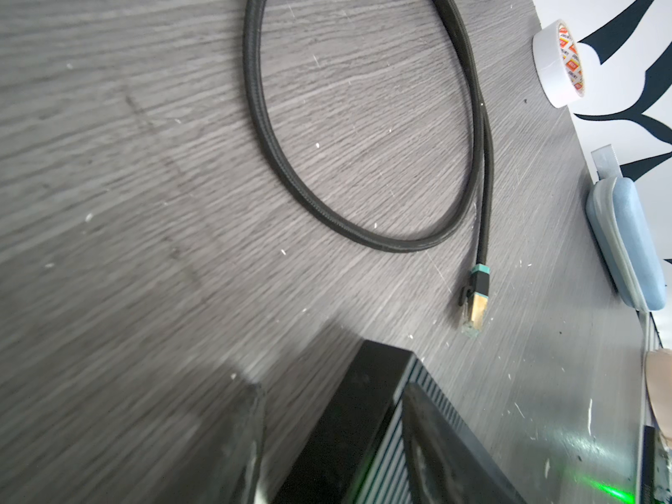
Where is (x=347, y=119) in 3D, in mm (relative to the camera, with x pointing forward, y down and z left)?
(141, -63, -6)

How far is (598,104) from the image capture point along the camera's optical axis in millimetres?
418

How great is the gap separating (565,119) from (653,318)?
16.53 inches

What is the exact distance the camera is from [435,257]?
0.563ft

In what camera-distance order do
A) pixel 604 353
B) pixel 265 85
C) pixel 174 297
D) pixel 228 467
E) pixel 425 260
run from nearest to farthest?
pixel 228 467, pixel 174 297, pixel 265 85, pixel 425 260, pixel 604 353

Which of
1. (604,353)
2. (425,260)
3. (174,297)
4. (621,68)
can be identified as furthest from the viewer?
(621,68)

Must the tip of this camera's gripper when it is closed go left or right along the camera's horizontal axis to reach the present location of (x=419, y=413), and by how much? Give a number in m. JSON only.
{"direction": "right", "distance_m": 0.026}

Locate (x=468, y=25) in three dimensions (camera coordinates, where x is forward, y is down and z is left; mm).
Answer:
(237, -182, -113)

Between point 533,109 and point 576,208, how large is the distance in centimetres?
13.4

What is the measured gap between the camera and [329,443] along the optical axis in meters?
0.104

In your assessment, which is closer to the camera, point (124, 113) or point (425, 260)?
point (124, 113)

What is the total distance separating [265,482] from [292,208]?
9.3 cm

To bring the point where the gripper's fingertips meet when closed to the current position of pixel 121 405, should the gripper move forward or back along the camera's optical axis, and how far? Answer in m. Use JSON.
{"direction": "back", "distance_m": 0.017}

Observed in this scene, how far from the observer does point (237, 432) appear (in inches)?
2.83

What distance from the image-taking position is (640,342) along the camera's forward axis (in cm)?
45.6

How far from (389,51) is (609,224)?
1.198 feet

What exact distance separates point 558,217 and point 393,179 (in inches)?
10.13

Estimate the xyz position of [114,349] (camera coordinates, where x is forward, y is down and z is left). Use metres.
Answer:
(0.079, 0.025, 0.062)

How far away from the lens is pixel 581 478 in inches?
10.16

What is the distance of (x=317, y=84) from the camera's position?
132 mm

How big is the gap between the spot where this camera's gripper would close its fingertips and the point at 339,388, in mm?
24

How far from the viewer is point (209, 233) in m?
0.097

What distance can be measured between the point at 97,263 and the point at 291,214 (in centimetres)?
6.5

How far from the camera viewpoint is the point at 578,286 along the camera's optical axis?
0.318 metres

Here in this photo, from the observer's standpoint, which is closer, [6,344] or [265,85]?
[6,344]

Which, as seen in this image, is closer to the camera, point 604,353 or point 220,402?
point 220,402

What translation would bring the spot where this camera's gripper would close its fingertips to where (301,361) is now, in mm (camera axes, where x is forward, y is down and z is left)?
(16, -7, 11)
